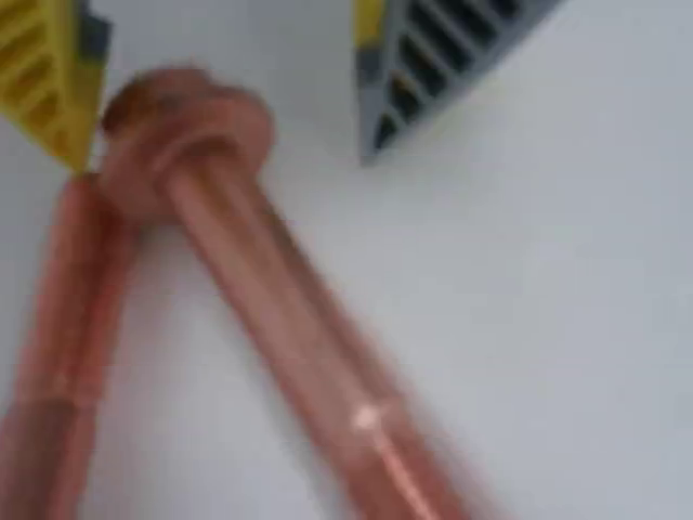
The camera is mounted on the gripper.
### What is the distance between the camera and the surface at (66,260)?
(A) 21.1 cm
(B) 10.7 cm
B

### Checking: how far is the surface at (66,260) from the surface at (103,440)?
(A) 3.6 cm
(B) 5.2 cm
B

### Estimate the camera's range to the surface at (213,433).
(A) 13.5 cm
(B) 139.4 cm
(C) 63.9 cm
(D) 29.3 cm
A

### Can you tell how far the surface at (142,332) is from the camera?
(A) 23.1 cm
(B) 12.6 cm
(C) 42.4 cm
B

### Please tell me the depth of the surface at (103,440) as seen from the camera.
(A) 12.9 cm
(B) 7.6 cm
A

